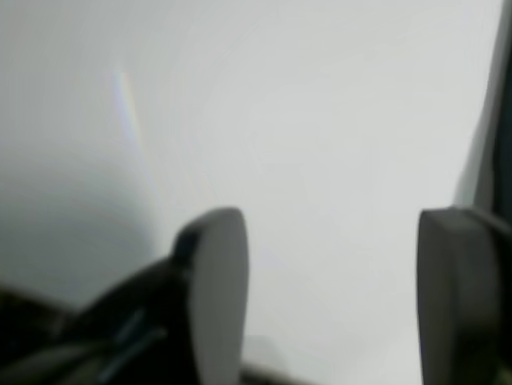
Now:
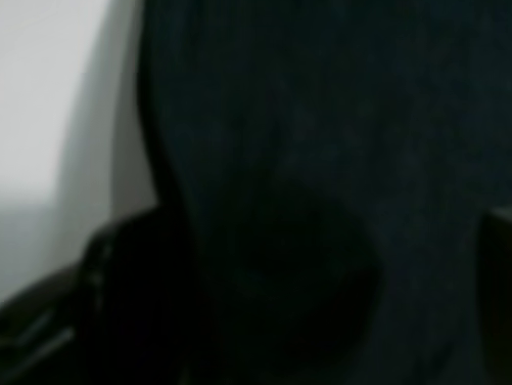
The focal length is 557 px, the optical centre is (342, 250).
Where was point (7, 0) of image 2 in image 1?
[435, 47]
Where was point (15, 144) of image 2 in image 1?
[441, 116]
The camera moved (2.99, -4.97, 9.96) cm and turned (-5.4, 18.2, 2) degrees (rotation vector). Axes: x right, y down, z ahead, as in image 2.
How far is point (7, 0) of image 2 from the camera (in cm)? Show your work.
Same point in image 1: (435, 47)
Lens distortion: small
Without the rotation = (435, 47) rotated by (5.4, -18.2, -2) degrees = (248, -15)
Disparity in x = 248 - 7 = 241 px
Pixels from centre = 248 - 342 = -94 px
Depth = (focal length * move right - pixels from centre * move ahead) / disparity = (557 * 2.99 - (-94) * 9.96) / 241 = (1665.43 - (-936.24)) / 241 = 2601.67 / 241 = 10.8 cm
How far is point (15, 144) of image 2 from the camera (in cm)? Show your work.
Same point in image 1: (441, 116)
Lens distortion: small
Without the rotation = (441, 116) rotated by (5.4, -18.2, -2) degrees = (257, 59)
Disparity in x = 257 - 15 = 242 px
Pixels from centre = 257 - 342 = -85 px
Depth = (focal length * move right - pixels from centre * move ahead) / disparity = (557 * 2.99 - (-85) * 9.96) / 242 = (1665.43 - (-846.6)) / 242 = 2512.03 / 242 = 10.4 cm
